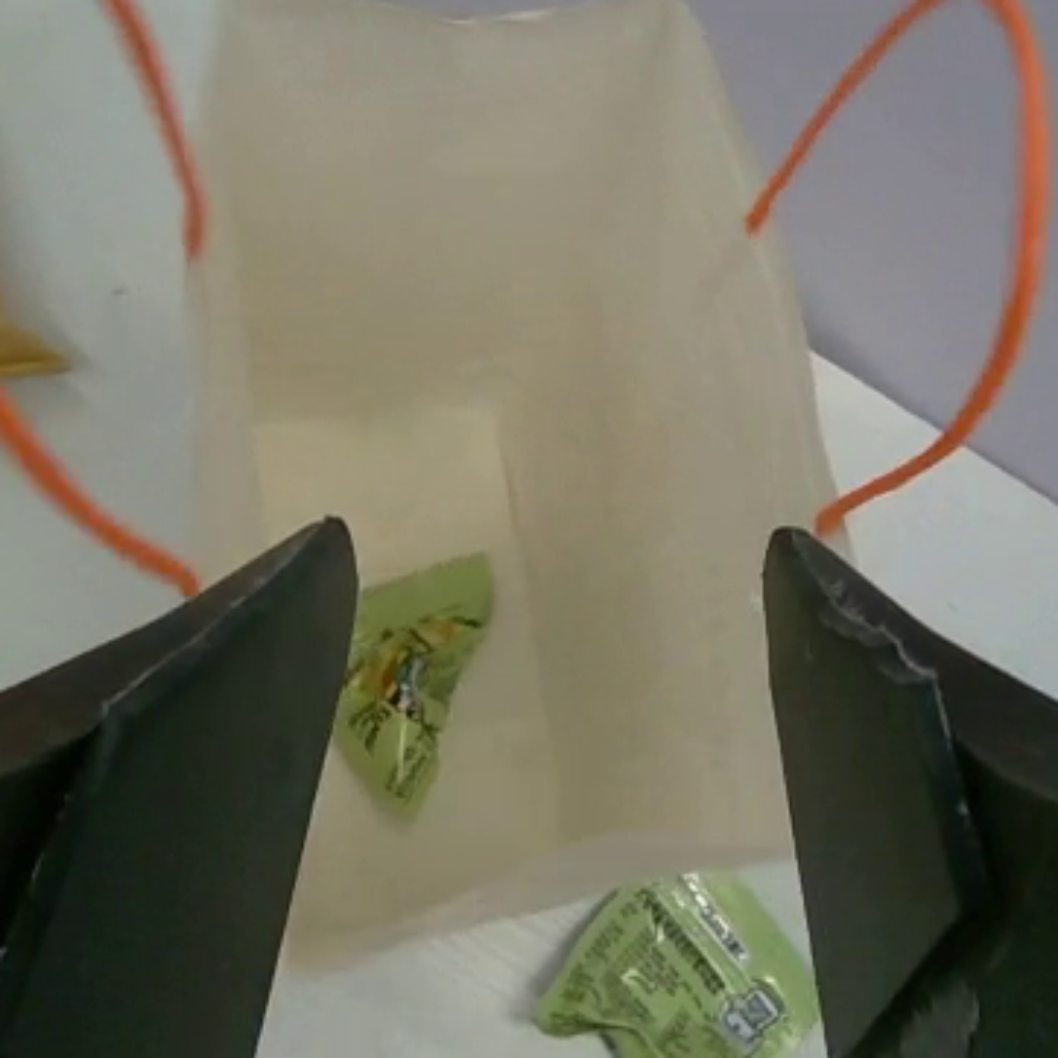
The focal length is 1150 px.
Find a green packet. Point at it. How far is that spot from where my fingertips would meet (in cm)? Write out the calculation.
Where the fingertips would meet: pixel (557, 553), depth ≈ 14.9 cm
Green packet: pixel (685, 977), depth ≈ 44.3 cm
Forward = object depth - fingertip depth = 44.3 - 14.9 = 29.4 cm
Right of the fingertips ≈ 3.7 cm
Down from the fingertips ≈ 19.8 cm
Distance = √(forward² + right² + down²) = √(29.4² + 3.7² + 19.8²) = 35.6 cm
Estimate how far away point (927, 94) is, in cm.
42.7
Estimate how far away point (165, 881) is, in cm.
8.6
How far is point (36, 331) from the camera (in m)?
0.49
